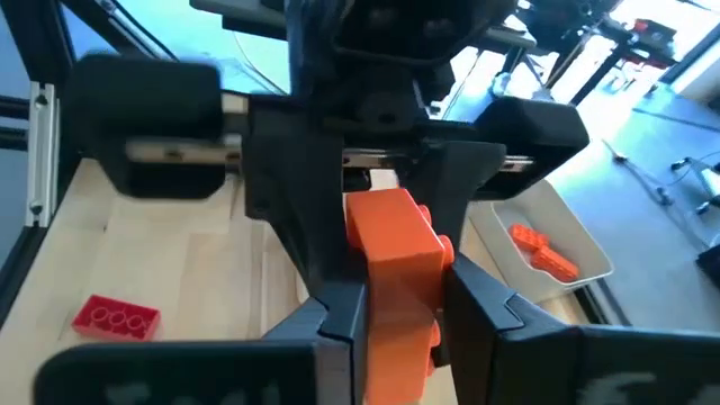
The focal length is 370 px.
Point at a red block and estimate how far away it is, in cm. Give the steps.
Position in the image: (110, 320)
Edges: (79, 312), (155, 330)
Apparent size = sqrt((155 - 79)^2 + (330 - 312)^2) = 78 px
Real size: about 6.9 cm
Depth = focal length * real size / apparent size = 370 * 6.9 / 78 = 32.7 cm
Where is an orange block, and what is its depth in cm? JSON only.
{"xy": [548, 260], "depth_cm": 57.3}
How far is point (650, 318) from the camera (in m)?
1.89
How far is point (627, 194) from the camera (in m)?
2.65
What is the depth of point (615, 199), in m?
2.55
